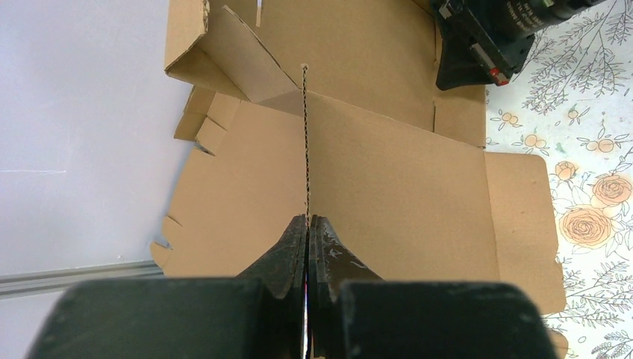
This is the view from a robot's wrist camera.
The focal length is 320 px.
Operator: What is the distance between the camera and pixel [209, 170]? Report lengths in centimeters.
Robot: I'd say 65.8 centimeters.
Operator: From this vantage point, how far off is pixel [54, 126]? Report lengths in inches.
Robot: Somewhere near 19.9 inches.
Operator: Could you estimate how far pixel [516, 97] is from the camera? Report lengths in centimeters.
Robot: 35.5 centimeters, roughly.
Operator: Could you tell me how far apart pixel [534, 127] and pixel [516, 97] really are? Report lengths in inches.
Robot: roughly 1.6 inches
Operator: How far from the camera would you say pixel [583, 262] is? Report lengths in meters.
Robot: 0.306 meters from the camera.
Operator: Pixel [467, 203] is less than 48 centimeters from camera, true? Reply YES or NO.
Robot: YES.
